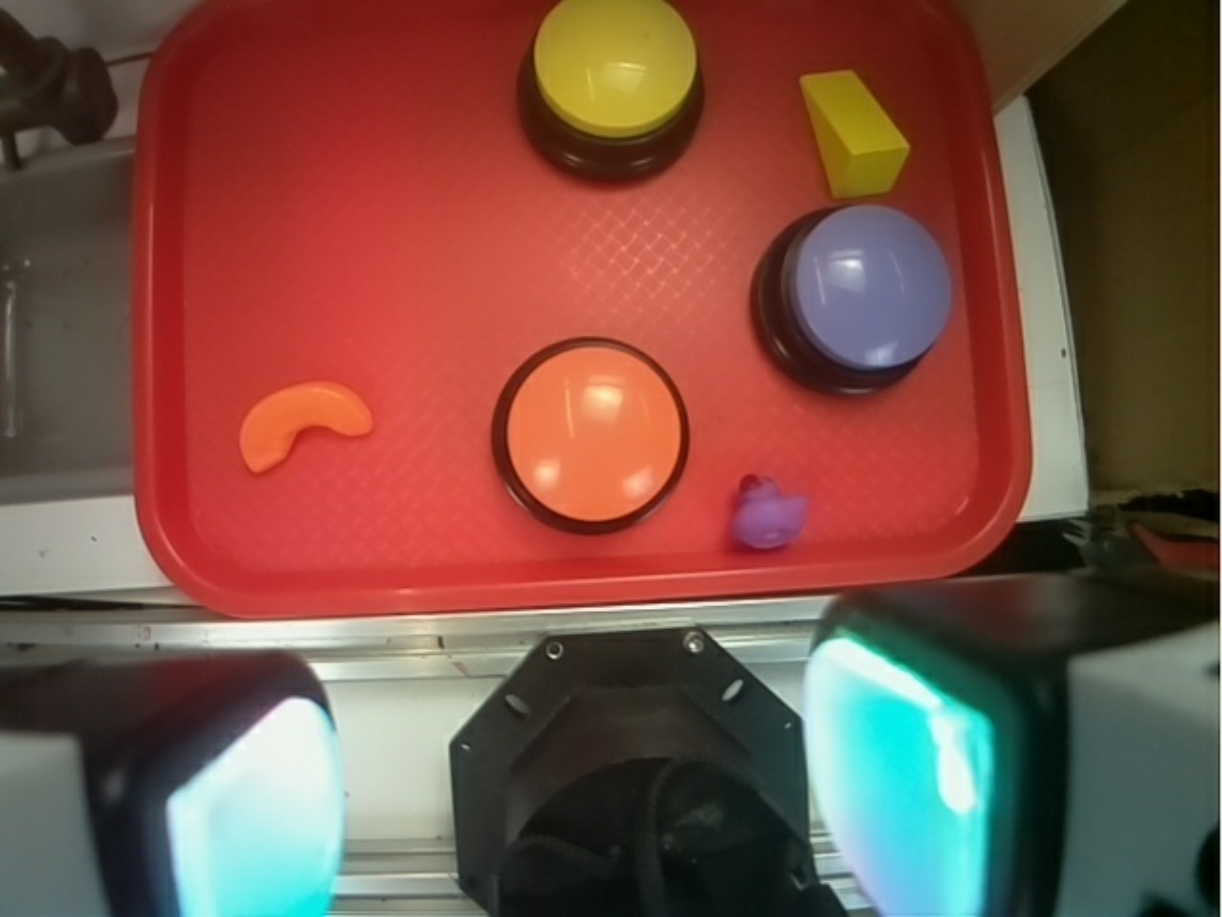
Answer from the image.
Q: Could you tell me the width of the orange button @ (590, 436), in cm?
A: 8.2 cm
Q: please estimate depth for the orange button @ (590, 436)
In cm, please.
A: 25.9 cm
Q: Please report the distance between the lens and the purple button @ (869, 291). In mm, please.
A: 269 mm
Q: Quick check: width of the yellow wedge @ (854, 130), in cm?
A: 3.5 cm
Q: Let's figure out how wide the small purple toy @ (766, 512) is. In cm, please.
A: 3.0 cm
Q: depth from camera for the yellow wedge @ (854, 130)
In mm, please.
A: 281 mm
